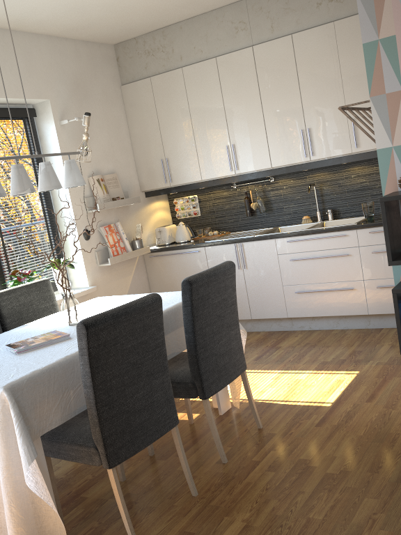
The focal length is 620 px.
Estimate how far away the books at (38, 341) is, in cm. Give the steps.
Opposite edges: (10, 350), (68, 333)
Actual span ≈ 29.6 cm
Span in the image = sqrt((68 - 10)^2 + (350 - 333)^2) = 60 px
Distance = focal length * actual span / span in the image = 620 * 29.6 / 60 = 305.9 cm
